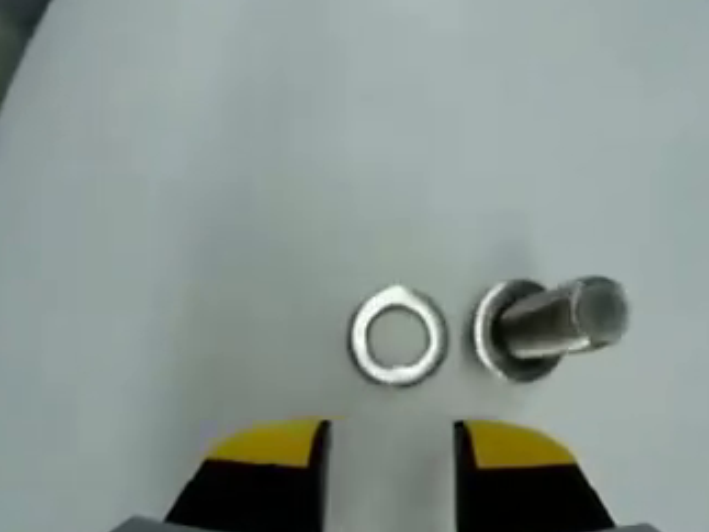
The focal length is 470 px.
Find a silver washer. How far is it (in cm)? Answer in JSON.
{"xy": [394, 297], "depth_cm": 16.3}
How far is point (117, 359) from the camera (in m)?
0.15
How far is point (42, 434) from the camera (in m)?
0.14
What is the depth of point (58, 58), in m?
0.19
